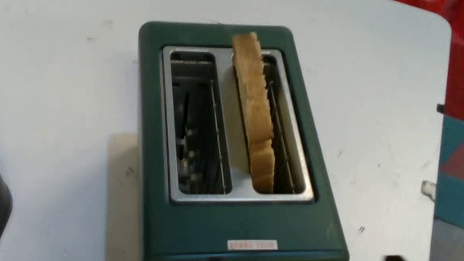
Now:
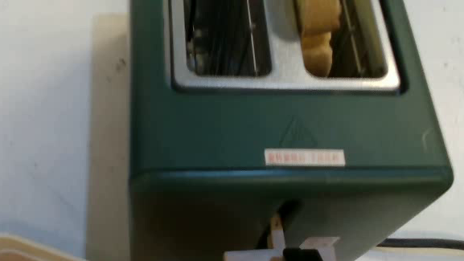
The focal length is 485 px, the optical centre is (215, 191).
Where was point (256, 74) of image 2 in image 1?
[223, 190]
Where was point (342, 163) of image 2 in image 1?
[276, 248]
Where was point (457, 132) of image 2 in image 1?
[389, 217]
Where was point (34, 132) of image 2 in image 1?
[64, 225]
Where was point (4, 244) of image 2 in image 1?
out of view
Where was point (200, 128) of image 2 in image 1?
[187, 227]
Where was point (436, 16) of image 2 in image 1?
[371, 128]
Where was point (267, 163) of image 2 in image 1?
[229, 249]
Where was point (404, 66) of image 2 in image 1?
[316, 185]
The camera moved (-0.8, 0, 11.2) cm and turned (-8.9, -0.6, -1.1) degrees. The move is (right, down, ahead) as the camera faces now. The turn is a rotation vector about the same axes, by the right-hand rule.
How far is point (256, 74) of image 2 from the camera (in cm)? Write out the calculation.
In image 1: (223, 190)
Lens distortion: small
With the camera's turn undone = (223, 190) rotated by (8.9, 0.6, 1.1) degrees = (229, 114)
Parallax in y = 114 - 74 = 40 px
Pixels from centre = 114 - 191 = -77 px
Depth = (focal length * move down - pixels from centre * move ahead) / parallax = (485 * 0 - (-77) * 11.2) / 40 = (0 - (-862.4)) / 40 = 862.4 / 40 = 21.6 cm
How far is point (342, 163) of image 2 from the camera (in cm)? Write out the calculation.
In image 1: (276, 248)
Lens distortion: small
With the camera's turn undone = (276, 248) rotated by (8.9, 0.6, 1.1) degrees = (280, 174)
Parallax in x = 280 - 342 = -62 px
Pixels from centre = 280 - 215 = 65 px
Depth = (focal length * move right - pixels from centre * move ahead) / parallax = (485 * (-0.8) - 65 * 11.2) / (-62) = (-388 - 728) / (-62) = -1116 / (-62) = 18.0 cm
